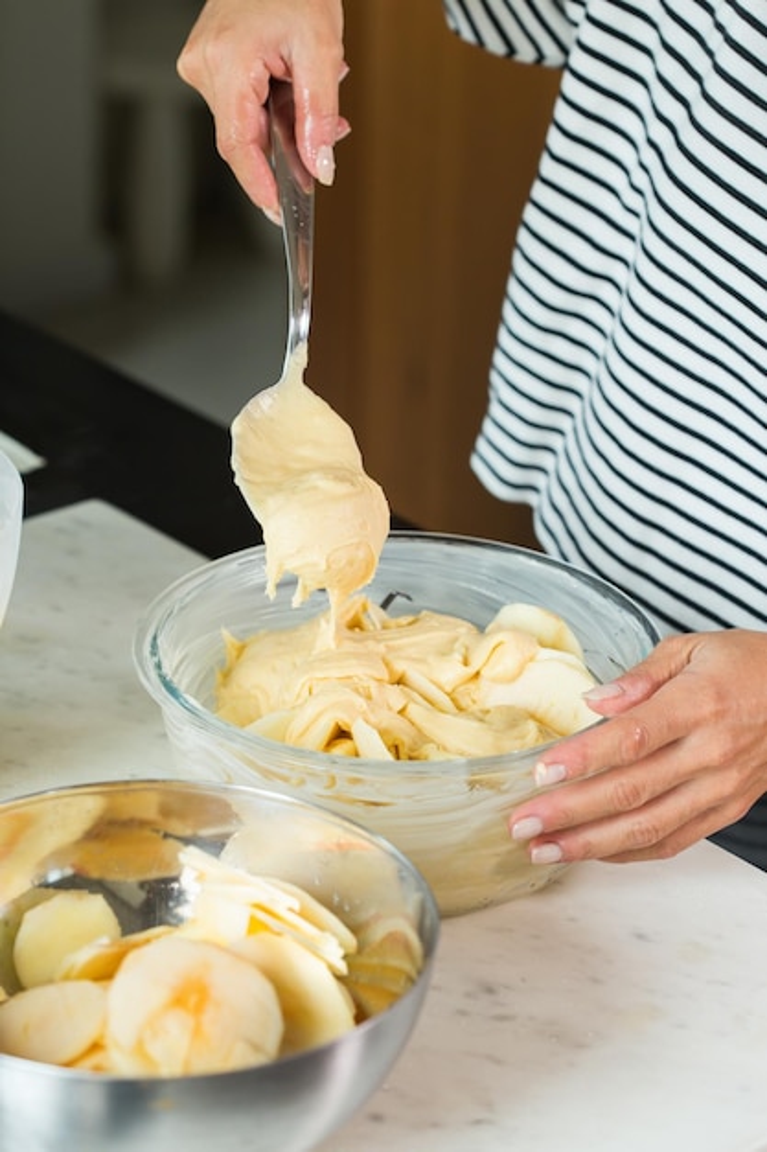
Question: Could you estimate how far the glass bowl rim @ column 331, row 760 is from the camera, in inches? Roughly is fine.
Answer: 40 inches or so.

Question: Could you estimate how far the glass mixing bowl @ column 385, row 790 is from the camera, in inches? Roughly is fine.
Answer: 40 inches or so.

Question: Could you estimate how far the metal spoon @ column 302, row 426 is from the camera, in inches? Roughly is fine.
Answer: 47 inches or so.

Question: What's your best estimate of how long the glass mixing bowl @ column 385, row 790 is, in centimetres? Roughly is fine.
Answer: 21 centimetres, roughly.

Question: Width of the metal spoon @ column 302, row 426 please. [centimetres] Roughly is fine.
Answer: 5 centimetres, roughly.

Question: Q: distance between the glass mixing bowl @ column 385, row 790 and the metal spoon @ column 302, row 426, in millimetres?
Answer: About 229 millimetres, straight-line.

